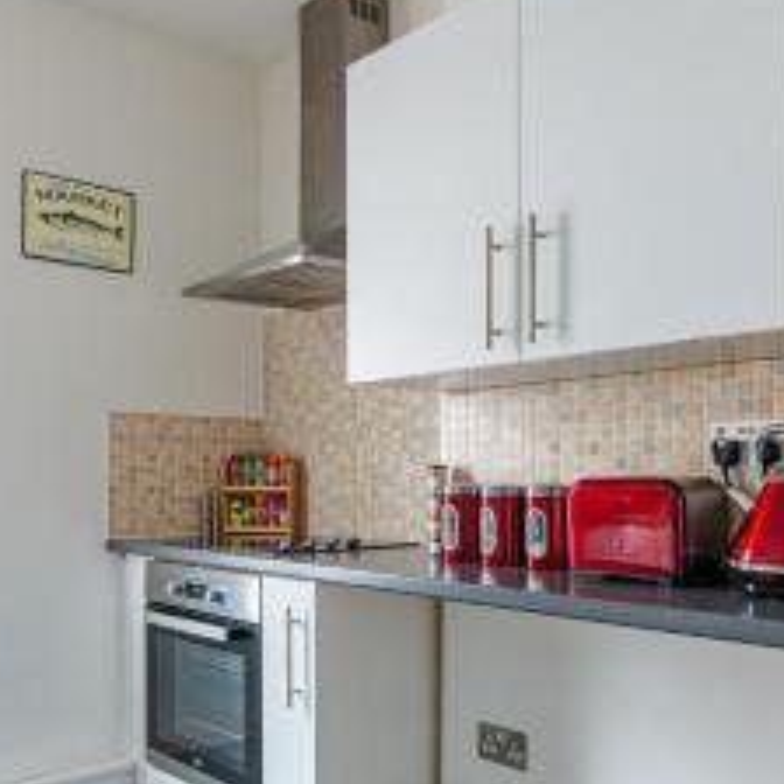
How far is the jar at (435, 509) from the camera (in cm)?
224.4
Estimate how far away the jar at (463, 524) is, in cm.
214.6
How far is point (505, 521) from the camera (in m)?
2.070
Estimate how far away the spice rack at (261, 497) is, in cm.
314.5
